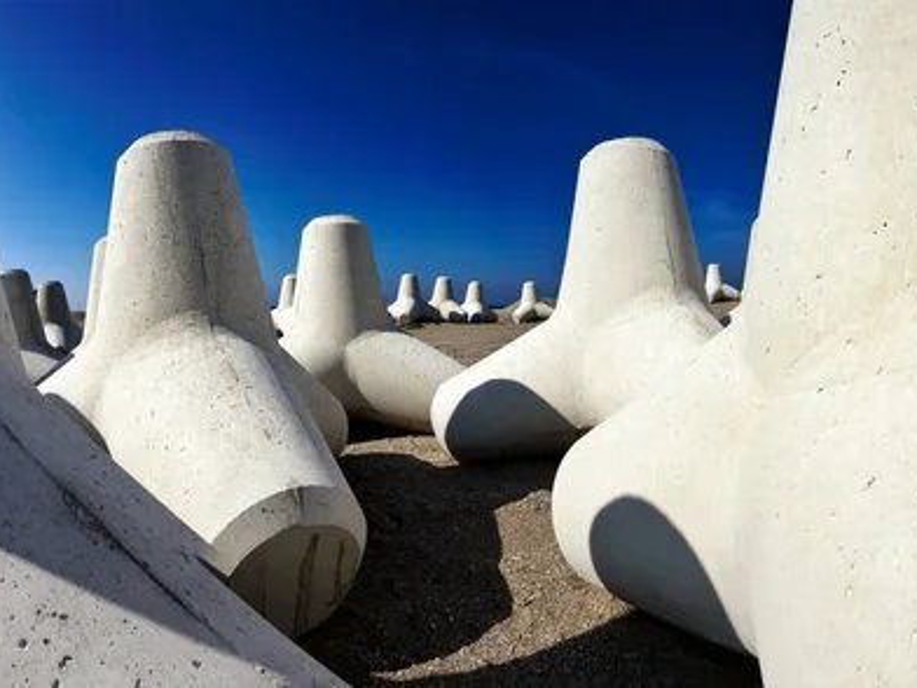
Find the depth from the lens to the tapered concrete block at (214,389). about 393.0cm
